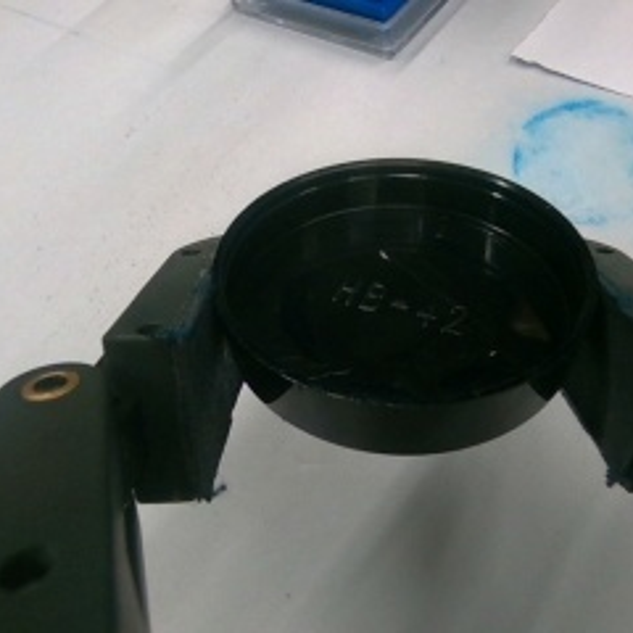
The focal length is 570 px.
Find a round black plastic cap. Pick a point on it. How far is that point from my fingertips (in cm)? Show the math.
Where the fingertips would meet: pixel (389, 292), depth ≈ 10.8 cm
Round black plastic cap: pixel (404, 275), depth ≈ 10.7 cm
Ahead = object depth - fingertip depth = 10.7 - 10.8 = -0.1 cm
Right of the fingertips ≈ 0.3 cm
Down from the fingertips ≈ -0.3 cm
Straight-line distance = sqrt(ahead^2 + right^2 + down^2) = sqrt((-0.1)^2 + 0.3^2 + (-0.3)^2) = 0.4 cm
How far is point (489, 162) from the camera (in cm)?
17.8
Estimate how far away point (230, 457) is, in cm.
14.7
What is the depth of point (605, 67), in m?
0.19
